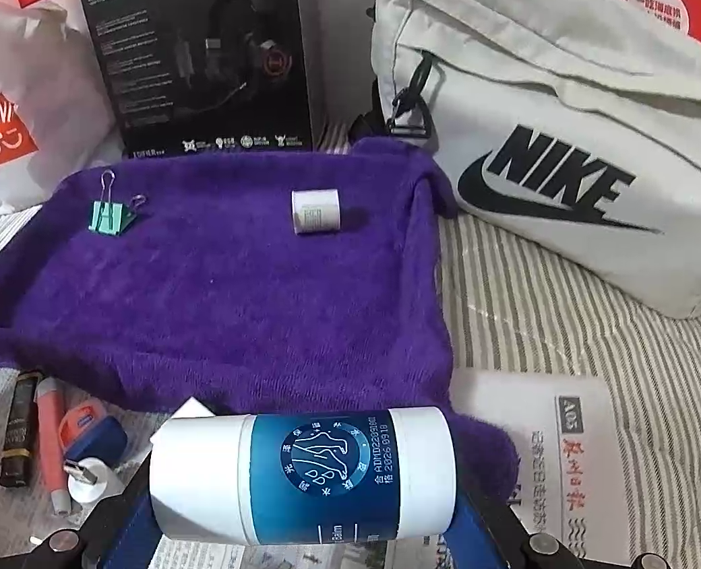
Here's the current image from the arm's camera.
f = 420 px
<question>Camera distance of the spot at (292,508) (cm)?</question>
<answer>8.2 centimetres</answer>
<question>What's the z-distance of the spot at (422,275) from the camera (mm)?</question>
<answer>215 millimetres</answer>
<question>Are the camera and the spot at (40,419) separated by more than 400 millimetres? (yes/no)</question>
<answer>no</answer>
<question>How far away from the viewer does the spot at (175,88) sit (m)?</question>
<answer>0.348 metres</answer>
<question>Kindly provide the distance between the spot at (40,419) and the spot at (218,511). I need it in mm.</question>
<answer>171 millimetres</answer>
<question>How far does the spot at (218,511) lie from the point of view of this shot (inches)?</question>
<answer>3.2 inches</answer>
